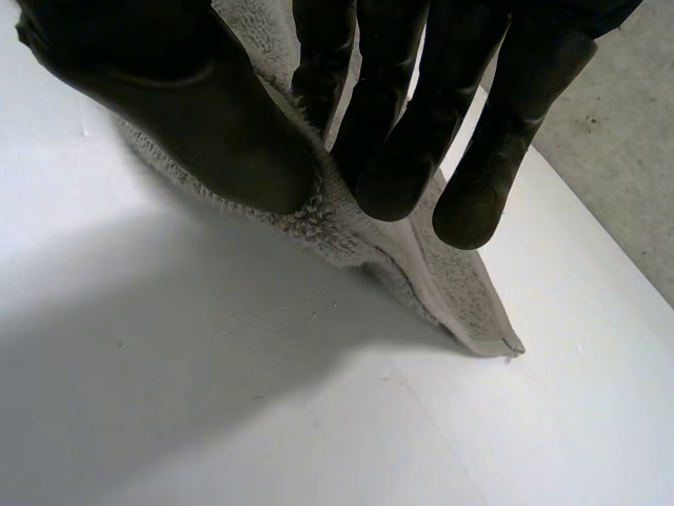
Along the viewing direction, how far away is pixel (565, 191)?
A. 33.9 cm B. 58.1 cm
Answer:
B
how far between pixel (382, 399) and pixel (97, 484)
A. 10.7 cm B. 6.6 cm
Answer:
A
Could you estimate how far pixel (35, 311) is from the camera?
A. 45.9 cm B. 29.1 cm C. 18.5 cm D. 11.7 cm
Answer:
D
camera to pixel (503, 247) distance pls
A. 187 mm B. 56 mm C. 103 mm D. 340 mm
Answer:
D
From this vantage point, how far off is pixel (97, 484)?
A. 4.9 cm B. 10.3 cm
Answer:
B
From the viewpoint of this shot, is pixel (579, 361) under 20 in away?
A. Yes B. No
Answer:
A
